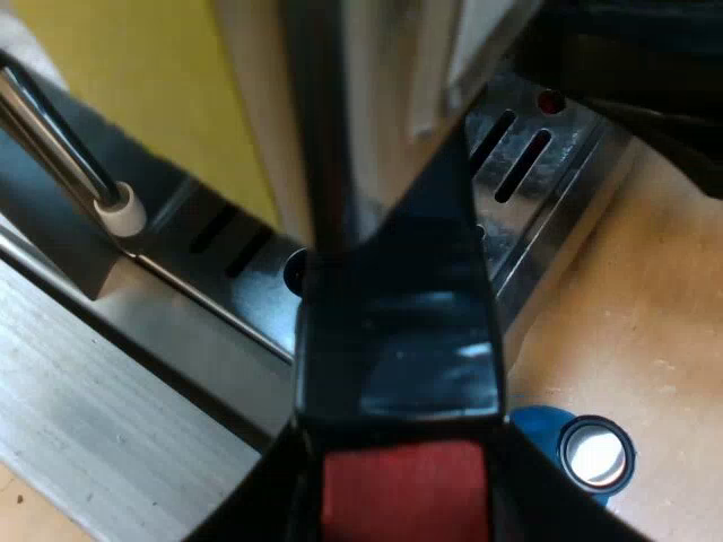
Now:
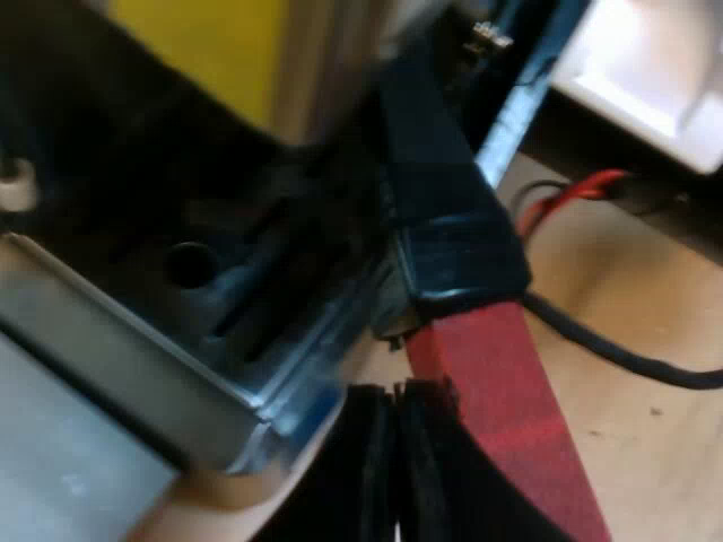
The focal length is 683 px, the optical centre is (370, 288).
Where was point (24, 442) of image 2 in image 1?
[158, 467]
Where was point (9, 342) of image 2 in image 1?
[139, 365]
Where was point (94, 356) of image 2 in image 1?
[219, 376]
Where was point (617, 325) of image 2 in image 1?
out of view
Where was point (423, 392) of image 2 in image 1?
on the gripper
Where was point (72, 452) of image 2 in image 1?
[204, 477]
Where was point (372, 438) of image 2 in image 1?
on the gripper
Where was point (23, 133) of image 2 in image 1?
[126, 157]
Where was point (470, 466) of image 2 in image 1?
on the gripper
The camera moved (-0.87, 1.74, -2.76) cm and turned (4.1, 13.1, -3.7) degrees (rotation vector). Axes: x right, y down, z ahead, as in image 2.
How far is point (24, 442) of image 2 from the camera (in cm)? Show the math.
Same point in image 1: (158, 467)
Lens distortion: small
Without the rotation = (158, 467) rotated by (-4.1, -13.1, 3.7) degrees = (-52, 522)
Shift in y = 522 - 442 = 80 px
Pixels from centre = 522 - 288 = 234 px
Depth = (focal length * move down - pixels from centre * move ahead) / shift = (683 * 1.74 - 234 * (-2.76)) / 80 = (1188.42 - (-645.84)) / 80 = 1834.26 / 80 = 22.9 cm
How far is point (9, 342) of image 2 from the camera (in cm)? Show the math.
Same point in image 1: (139, 365)
Lens distortion: small
Without the rotation = (139, 365) rotated by (-4.1, -13.1, 3.7) degrees = (-64, 405)
Shift in x = -64 - 9 = -73 px
Pixels from centre = -64 - 370 = -434 px
Depth = (focal length * move right - pixels from centre * move ahead) / shift = (683 * (-0.87) - (-434) * (-2.76)) / (-73) = (-594.21 - 1197.84) / (-73) = -1792.05 / (-73) = 24.5 cm
